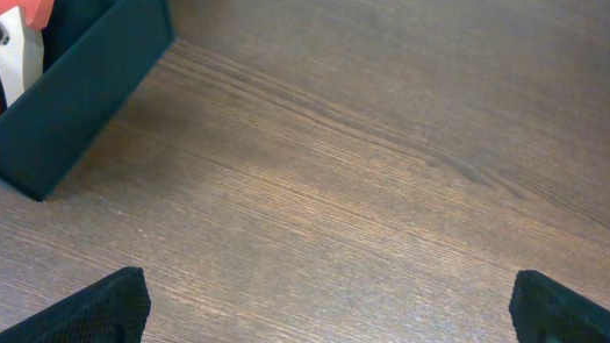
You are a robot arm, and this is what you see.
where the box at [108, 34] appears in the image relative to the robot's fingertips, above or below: above
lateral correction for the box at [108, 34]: left
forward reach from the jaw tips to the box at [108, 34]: 8.0 in
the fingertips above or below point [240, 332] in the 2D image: above
